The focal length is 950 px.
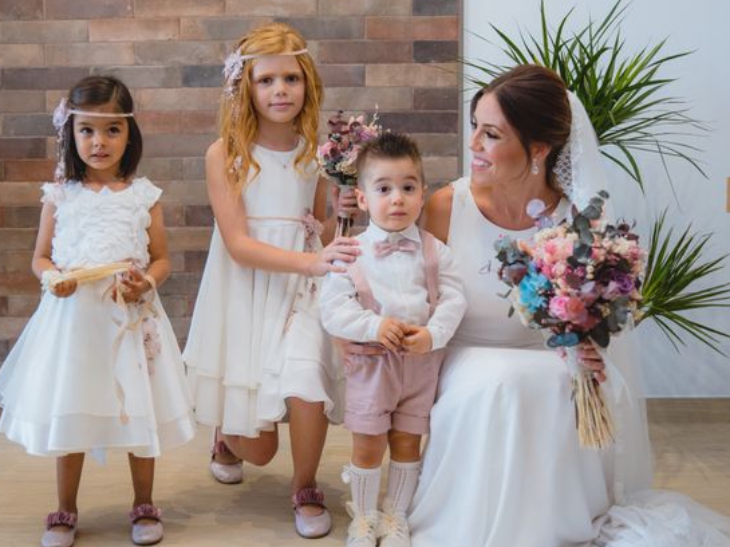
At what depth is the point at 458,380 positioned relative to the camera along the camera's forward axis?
262 centimetres

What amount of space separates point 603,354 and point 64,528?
1602mm

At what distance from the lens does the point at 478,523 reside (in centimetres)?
252

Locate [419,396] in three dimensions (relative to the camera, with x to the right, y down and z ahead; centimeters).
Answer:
(15, 35, 267)

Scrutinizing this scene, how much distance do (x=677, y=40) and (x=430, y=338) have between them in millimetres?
2130

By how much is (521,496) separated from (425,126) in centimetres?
193

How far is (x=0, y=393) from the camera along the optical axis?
274 centimetres

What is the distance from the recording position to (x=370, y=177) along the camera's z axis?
2.64 metres

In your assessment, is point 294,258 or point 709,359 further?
point 709,359

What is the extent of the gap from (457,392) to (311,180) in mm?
875

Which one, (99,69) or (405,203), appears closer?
(405,203)

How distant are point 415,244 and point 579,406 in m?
0.64

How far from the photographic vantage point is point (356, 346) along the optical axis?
2631mm

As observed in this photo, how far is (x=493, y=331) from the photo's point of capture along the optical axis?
9.36 ft

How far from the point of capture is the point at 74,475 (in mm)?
2743

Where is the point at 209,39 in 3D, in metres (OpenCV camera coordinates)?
(-0.65, -0.98, 3.95)

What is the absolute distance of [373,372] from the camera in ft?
8.64

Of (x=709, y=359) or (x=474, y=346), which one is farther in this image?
(x=709, y=359)

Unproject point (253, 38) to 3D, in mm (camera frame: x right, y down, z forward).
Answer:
(-343, -725, 2918)

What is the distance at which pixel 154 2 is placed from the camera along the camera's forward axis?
3931 millimetres

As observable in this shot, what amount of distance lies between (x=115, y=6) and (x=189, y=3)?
31 centimetres
